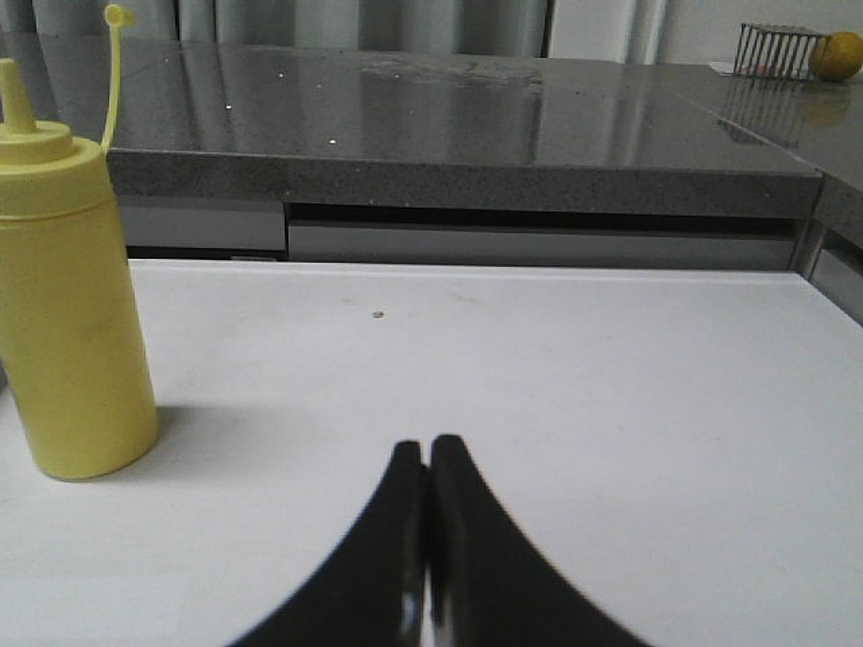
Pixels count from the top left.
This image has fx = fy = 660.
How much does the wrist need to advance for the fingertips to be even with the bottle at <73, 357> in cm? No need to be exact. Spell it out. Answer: Eighteen centimetres
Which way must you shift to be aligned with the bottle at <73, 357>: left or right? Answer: Left
